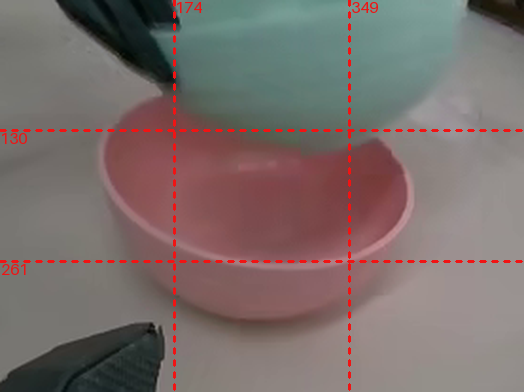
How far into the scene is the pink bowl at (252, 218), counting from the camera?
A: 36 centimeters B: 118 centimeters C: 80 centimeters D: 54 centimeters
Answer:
A
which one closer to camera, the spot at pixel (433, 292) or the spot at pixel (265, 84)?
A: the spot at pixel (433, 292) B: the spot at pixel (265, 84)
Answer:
B
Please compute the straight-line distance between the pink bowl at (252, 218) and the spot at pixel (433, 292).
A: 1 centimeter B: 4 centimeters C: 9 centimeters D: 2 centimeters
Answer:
C
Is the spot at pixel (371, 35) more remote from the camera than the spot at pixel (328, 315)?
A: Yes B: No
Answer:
B
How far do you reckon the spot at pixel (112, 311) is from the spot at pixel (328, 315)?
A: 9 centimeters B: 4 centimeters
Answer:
A
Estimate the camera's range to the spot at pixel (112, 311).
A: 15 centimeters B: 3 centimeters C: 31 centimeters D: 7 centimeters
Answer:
C
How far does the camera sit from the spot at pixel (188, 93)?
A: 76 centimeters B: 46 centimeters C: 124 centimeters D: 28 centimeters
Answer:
D
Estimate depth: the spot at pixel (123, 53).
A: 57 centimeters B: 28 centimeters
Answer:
B
